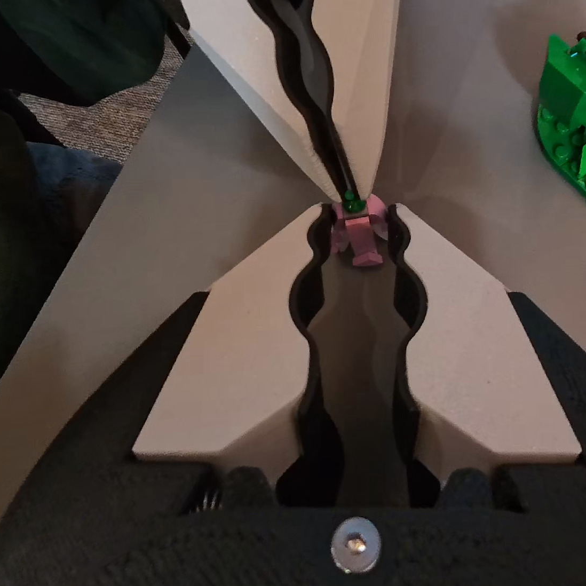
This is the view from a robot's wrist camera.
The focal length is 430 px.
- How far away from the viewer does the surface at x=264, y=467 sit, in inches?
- 2.9in.
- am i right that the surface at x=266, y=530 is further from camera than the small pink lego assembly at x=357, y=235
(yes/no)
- No.
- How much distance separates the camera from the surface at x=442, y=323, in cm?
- 8.4cm.
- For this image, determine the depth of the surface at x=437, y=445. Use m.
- 0.070m.
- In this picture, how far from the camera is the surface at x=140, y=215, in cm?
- 19.4cm.
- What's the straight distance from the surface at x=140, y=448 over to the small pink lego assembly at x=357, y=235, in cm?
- 9.1cm.
